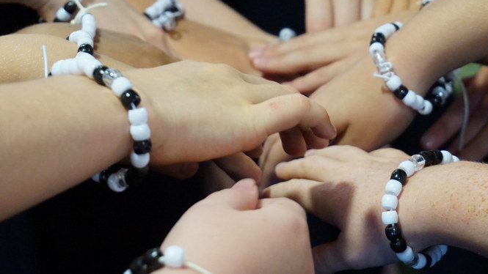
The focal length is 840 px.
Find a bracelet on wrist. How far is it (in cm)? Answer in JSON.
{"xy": [392, 206], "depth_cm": 42.0}
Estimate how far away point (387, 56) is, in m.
0.510
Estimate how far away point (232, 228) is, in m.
0.375
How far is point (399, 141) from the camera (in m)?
0.521
